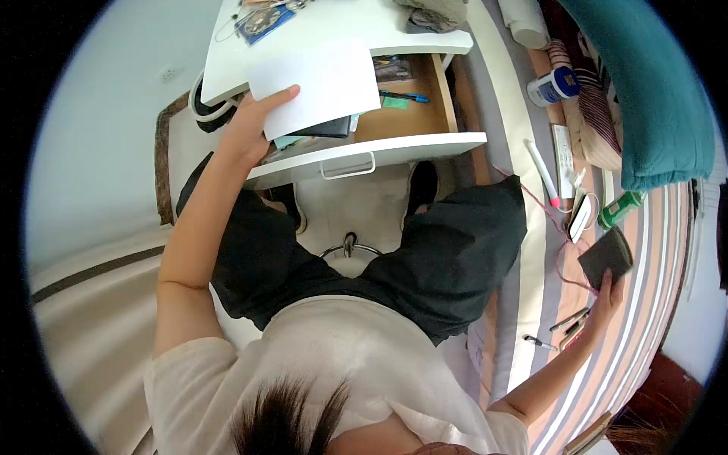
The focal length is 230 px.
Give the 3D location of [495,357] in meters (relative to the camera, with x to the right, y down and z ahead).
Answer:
(0.272, 0.287, 0.444)

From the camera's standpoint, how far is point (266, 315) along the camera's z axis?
0.375m

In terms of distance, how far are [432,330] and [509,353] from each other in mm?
229

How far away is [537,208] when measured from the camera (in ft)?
1.135

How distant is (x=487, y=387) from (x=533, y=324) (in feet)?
0.829

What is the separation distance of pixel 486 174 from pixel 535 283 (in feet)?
0.775

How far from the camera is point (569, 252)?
0.362 meters

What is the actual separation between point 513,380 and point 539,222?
0.384 meters

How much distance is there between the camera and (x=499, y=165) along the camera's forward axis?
35.5 cm

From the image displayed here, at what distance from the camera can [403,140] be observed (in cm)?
30.5

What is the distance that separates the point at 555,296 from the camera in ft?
1.260

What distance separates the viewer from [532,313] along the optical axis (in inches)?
15.43

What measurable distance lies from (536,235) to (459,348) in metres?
0.679

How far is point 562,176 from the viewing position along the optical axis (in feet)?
1.076

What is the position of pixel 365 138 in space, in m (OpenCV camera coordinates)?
(-0.030, -0.191, 0.426)

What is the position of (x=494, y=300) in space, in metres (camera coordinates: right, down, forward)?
(0.242, 0.137, 0.440)

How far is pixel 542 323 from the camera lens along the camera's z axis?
395mm
